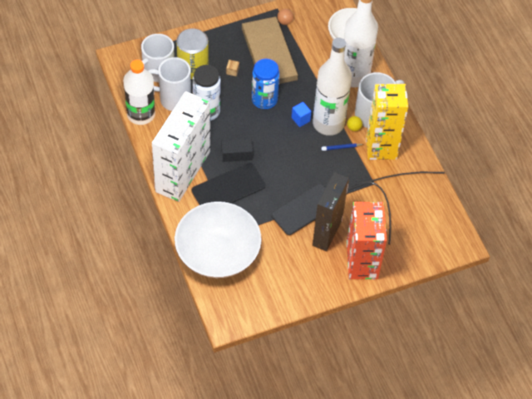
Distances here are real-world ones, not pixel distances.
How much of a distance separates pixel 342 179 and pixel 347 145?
266 mm

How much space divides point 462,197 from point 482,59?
1.732ft

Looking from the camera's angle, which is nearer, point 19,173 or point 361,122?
point 361,122

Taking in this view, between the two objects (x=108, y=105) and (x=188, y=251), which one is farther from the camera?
(x=108, y=105)

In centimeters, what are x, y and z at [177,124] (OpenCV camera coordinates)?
(-19.3, -16.4, 285.4)

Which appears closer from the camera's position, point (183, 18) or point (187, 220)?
point (187, 220)

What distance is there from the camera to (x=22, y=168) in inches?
153.23

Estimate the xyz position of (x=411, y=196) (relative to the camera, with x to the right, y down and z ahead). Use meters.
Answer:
(0.336, -0.007, 3.018)

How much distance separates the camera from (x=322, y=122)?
3.06m

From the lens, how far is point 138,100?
301.6 cm

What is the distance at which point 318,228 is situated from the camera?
2864 mm

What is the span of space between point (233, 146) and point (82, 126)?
1.07 metres

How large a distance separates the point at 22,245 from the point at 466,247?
55.16 inches

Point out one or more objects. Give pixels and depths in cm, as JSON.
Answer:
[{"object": "ball", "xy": [354, 123], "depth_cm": 307.9}]

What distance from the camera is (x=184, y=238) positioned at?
114.35 inches

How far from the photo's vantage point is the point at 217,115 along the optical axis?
3.10 metres

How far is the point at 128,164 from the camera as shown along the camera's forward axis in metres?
3.91

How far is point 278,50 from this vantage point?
3.20 m
